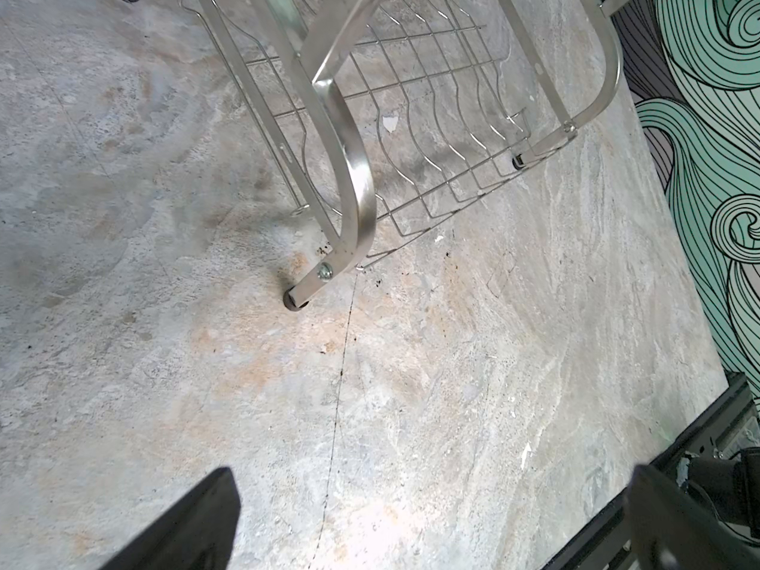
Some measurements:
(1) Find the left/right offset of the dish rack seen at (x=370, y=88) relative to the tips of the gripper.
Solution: left: 5.3 cm
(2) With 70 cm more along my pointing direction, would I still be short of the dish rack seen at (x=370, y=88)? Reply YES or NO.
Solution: NO
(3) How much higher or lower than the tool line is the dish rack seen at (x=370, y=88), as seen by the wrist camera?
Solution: up: 4.6 cm
